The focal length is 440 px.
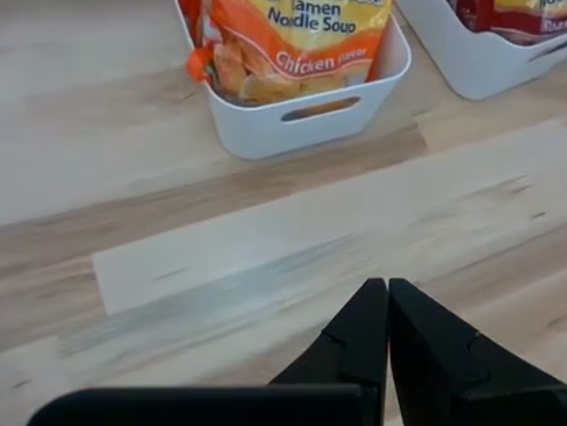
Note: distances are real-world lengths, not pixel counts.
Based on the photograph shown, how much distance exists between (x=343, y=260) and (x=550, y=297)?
0.18m

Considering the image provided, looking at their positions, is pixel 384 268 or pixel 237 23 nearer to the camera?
pixel 237 23

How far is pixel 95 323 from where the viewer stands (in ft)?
0.97

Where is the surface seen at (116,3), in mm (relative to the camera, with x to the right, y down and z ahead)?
(-131, -167, 374)

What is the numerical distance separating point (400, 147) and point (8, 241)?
290mm

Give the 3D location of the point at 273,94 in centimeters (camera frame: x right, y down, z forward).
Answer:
(-0.5, -7.9, 30.1)

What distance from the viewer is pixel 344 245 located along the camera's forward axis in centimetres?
33.3

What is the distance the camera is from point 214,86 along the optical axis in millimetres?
309

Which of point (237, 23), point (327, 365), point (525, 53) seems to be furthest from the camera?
point (525, 53)

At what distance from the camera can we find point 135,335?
0.30m

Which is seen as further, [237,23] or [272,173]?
[272,173]

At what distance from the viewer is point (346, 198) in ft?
1.14

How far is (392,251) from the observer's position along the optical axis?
0.34 meters

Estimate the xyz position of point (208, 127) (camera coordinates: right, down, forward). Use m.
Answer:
(-0.056, -0.066, 0.351)

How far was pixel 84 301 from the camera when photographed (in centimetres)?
29.9

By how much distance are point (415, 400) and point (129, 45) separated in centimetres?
36.1

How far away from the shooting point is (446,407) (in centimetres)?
5.9

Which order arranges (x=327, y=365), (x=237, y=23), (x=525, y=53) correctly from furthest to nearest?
(x=525, y=53)
(x=237, y=23)
(x=327, y=365)

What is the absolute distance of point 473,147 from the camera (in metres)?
0.38

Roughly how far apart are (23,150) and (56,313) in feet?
0.38

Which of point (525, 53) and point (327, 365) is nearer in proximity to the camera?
point (327, 365)

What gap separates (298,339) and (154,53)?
0.812 ft

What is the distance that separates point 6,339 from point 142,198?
116 mm
